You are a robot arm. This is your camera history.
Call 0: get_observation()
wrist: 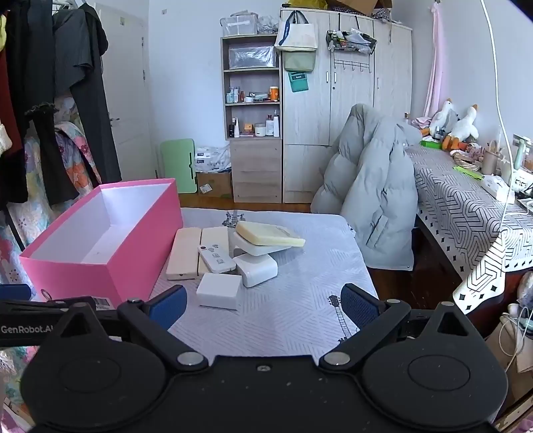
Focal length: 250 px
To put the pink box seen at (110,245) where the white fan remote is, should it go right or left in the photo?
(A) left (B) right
(B) right
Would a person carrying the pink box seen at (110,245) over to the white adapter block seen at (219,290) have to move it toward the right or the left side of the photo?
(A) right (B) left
(A) right
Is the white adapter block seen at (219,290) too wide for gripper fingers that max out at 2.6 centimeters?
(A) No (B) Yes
(B) Yes
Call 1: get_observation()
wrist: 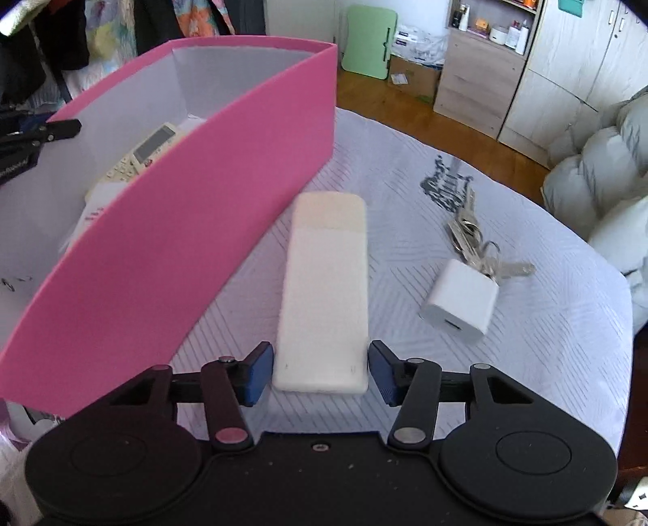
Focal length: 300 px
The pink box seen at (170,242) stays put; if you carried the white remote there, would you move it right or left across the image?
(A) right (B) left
(B) left
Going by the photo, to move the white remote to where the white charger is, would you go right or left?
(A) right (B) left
(A) right
